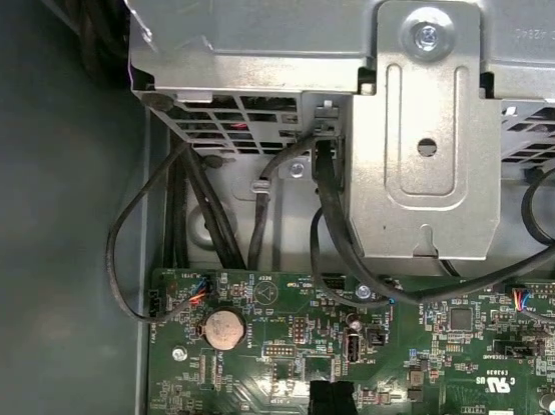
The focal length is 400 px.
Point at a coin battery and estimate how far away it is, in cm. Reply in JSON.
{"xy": [224, 326], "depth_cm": 20.1}
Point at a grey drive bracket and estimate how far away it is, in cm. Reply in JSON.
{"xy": [421, 151], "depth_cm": 12.8}
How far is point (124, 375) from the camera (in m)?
0.19
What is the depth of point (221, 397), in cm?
20.6
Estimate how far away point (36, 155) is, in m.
0.12
